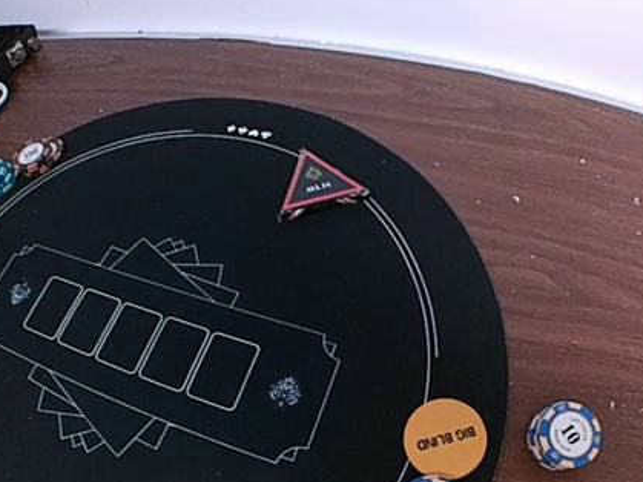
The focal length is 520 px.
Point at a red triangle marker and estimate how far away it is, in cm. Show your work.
Pixel: (316, 184)
Edges: (290, 183), (347, 204)
Apparent span = sqrt((347 - 290)^2 + (204 - 183)^2) = 61 px
Actual span ≈ 4.5 cm
Distance = focal length * actual span / apparent span = 520 * 4.5 / 61 = 38.4 cm
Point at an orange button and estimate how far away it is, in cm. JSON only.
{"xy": [447, 438], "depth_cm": 28.3}
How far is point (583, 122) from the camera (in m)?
0.43
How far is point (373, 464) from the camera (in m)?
0.28
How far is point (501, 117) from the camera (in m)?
0.44
